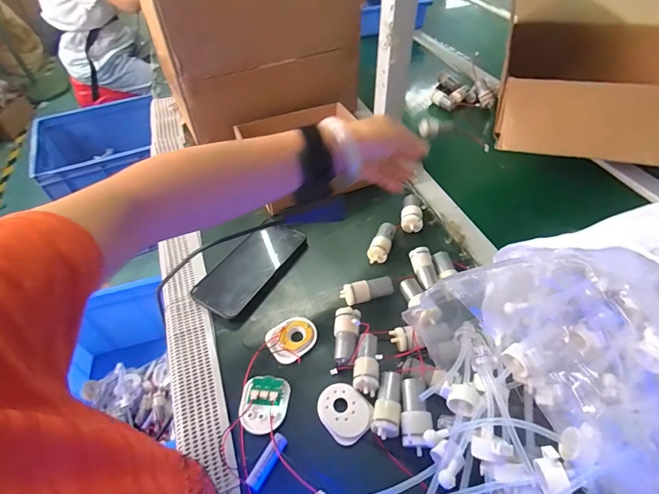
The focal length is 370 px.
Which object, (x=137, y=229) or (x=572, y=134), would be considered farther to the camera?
(x=572, y=134)

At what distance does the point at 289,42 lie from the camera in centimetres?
67.7

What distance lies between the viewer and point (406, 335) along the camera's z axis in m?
0.419

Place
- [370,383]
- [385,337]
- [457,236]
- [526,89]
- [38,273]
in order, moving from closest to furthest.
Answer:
1. [38,273]
2. [370,383]
3. [385,337]
4. [457,236]
5. [526,89]

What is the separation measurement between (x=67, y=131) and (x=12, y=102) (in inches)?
41.42

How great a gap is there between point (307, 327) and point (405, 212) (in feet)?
0.737

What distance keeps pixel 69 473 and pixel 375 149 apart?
0.352m

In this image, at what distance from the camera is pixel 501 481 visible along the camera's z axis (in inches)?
11.86

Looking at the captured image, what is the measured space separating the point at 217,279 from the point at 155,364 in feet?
1.873

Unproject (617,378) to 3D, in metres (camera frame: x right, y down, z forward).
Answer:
(0.274, 0.125, 0.355)

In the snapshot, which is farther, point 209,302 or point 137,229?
point 209,302

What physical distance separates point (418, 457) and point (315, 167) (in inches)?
11.59

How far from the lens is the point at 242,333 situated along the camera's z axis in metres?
0.457

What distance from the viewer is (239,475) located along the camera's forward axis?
348 mm

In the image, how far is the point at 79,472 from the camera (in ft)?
0.653

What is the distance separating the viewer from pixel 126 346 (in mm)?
997

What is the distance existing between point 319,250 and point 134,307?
58.3 centimetres

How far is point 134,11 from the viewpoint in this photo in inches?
53.64

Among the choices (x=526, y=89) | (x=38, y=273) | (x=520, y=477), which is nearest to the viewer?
(x=38, y=273)

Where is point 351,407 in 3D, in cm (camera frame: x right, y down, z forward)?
(2.2, 16.7, 38.5)

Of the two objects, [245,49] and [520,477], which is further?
[245,49]

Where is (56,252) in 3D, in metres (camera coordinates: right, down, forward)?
(-0.172, 0.004, 0.234)

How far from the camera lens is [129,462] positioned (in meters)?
0.222
